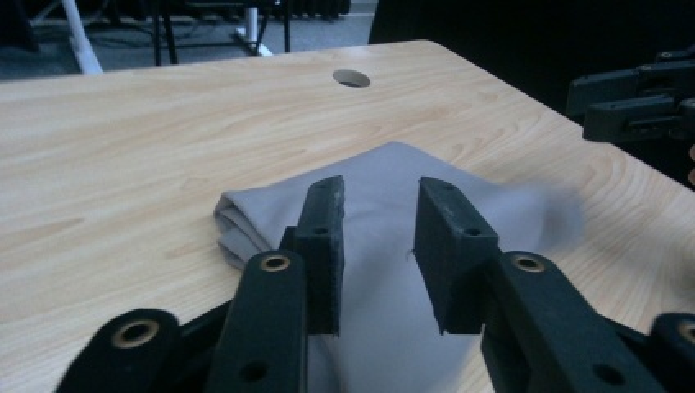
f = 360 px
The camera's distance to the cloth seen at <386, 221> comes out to 25 cm.
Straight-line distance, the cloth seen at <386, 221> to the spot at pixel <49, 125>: 28 cm.
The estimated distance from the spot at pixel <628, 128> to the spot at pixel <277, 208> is 22 cm.
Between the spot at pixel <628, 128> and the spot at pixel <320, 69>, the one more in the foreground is the spot at pixel <628, 128>.
